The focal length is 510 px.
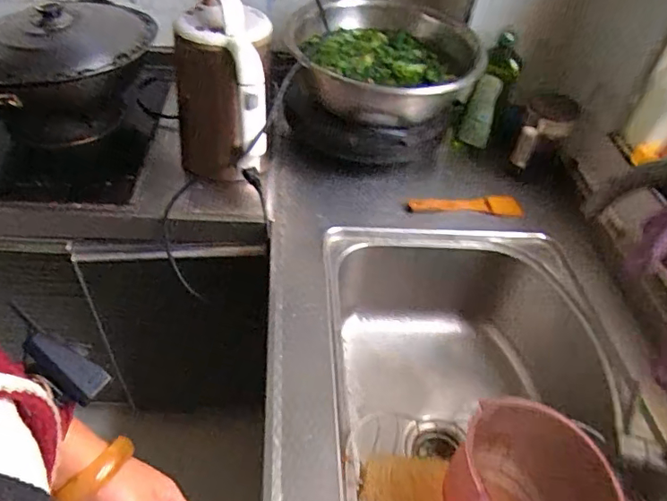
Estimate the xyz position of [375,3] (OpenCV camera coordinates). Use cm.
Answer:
(8.3, -49.3, 102.2)

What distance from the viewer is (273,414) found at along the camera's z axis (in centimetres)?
60.0

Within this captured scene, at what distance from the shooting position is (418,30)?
3.319ft

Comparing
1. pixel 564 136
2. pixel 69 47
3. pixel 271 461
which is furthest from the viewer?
pixel 564 136

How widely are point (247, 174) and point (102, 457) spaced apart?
1.739 ft

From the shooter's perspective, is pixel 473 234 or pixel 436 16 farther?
pixel 436 16

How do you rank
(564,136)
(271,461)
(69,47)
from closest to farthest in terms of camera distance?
(271,461) → (69,47) → (564,136)

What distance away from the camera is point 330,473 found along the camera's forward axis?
1.896 feet

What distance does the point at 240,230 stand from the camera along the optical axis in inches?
34.09

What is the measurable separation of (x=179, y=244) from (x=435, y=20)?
0.66 m

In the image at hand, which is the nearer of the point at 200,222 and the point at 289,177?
the point at 200,222

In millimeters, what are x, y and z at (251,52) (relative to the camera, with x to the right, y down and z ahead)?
(-119, -284, 725)

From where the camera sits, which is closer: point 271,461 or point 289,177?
point 271,461

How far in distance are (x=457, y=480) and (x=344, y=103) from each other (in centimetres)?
57.9

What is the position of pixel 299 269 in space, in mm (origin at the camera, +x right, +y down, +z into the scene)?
(-52, 28, 768)

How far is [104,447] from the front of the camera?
0.41 meters

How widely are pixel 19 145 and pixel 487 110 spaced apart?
0.88 m

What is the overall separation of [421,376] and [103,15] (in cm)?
85.9

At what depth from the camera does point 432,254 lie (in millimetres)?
876

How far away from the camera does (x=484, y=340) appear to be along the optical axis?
3.050ft

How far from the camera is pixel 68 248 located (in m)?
0.85

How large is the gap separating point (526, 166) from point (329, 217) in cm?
39.4

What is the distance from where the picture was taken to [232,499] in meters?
0.87
